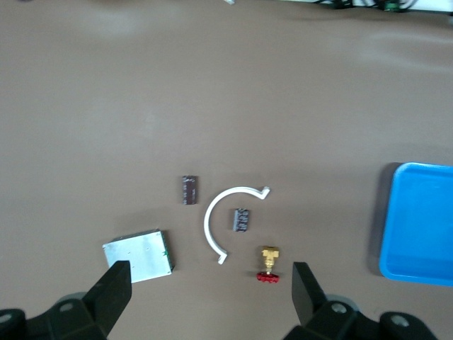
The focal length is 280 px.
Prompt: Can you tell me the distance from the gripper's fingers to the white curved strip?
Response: 0.435 m

